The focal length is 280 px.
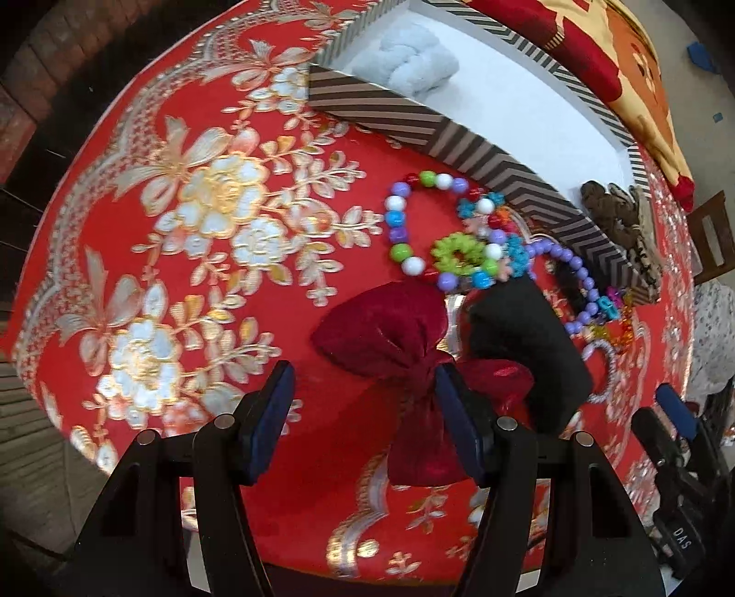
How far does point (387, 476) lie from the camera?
0.13 metres

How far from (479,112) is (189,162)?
206 mm

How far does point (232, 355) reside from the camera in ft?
0.42

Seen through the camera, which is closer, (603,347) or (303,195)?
(303,195)

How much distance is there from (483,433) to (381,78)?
6.84 inches

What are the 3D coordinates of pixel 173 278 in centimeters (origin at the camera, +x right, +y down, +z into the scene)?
(-10.0, -1.2, 12.5)

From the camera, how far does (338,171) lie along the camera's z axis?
0.476 ft

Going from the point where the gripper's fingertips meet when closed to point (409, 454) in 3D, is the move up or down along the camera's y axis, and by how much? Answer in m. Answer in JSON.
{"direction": "down", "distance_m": 0.036}

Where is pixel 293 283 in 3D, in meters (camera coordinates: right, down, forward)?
(-0.035, -0.009, 0.136)

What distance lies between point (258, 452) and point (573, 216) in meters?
0.20

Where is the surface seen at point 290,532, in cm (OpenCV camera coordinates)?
(-4.2, 13.3, 11.9)

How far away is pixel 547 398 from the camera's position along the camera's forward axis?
0.13 meters

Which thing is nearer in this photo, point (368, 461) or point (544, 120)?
point (368, 461)

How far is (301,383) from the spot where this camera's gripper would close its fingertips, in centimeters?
3.0

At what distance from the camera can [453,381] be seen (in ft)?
0.33

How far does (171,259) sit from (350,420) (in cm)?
12.7

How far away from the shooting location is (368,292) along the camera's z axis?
13.7 centimetres

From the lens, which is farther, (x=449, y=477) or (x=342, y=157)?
(x=342, y=157)

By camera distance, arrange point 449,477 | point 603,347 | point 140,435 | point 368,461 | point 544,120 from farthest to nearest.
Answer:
point 544,120
point 603,347
point 368,461
point 449,477
point 140,435

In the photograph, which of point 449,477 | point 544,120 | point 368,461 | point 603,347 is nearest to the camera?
point 449,477

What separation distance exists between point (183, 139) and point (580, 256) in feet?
0.96

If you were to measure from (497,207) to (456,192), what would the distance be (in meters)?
0.03

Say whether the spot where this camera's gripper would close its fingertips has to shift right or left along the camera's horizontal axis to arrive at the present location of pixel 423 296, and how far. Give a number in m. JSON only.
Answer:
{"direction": "right", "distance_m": 0.028}

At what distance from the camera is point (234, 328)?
0.13m

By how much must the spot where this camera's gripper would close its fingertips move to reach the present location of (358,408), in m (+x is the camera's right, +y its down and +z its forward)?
(-0.003, 0.019, 0.004)

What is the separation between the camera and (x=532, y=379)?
0.11 meters

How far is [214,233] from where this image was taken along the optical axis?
0.13 m
